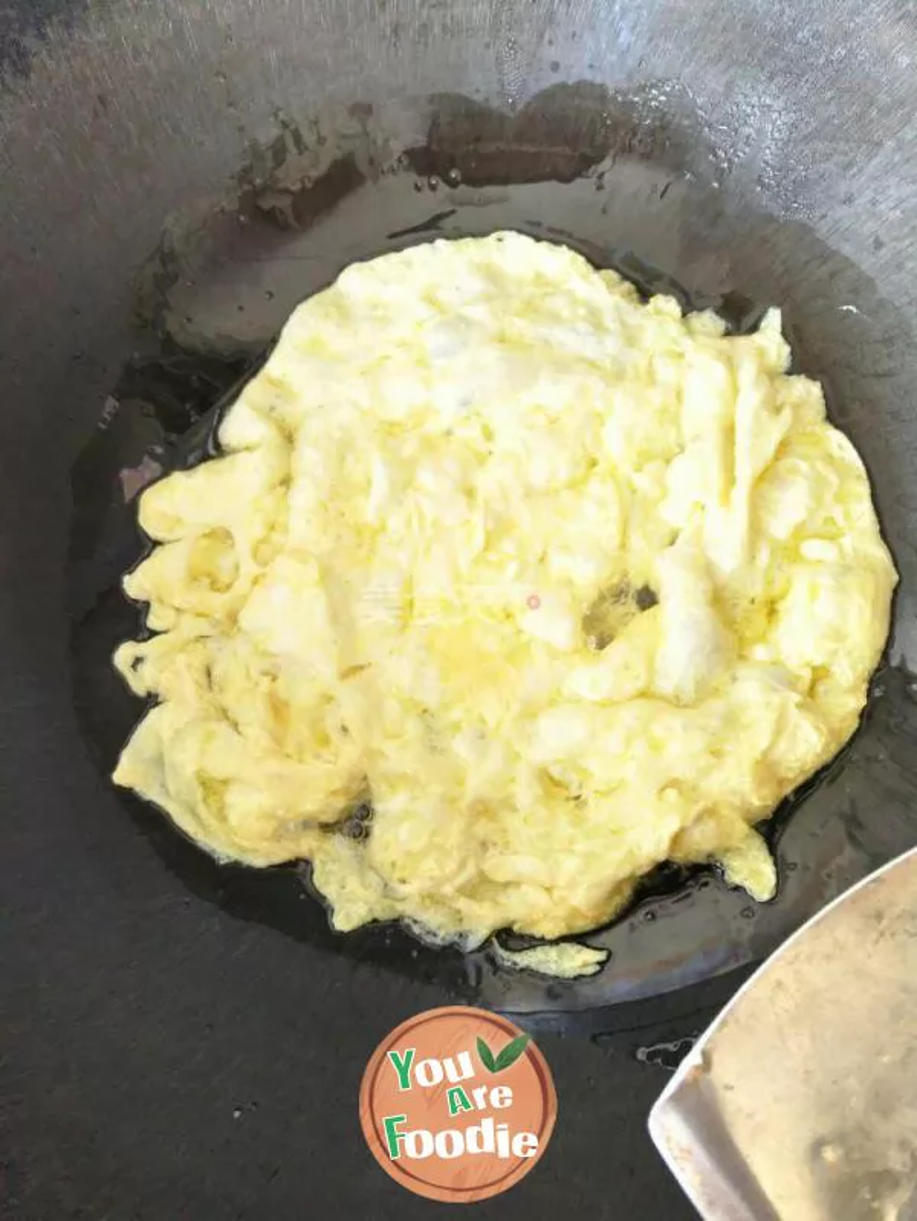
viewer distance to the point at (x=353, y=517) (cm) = 37
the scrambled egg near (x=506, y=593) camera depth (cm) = 36
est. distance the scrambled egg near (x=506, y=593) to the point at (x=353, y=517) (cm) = 4
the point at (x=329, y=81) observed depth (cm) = 40
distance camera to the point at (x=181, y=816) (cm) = 36
